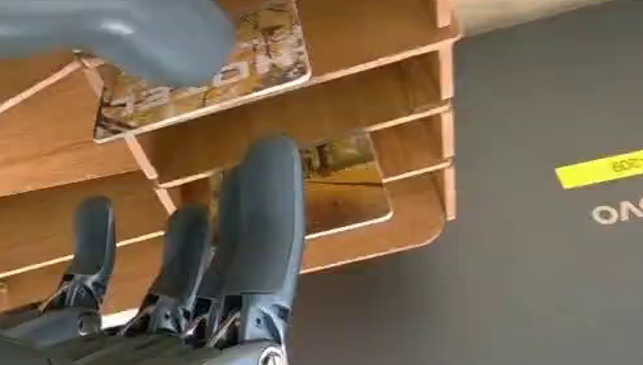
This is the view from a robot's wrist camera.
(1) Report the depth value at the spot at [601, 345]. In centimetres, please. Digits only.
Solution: 24.3
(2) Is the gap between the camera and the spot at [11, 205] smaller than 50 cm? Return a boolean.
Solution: true
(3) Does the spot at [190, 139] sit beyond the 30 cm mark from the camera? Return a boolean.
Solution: false
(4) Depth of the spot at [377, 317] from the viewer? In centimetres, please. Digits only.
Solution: 26.0
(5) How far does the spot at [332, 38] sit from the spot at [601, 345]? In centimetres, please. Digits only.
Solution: 16.9
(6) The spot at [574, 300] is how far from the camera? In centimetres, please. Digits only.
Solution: 25.5
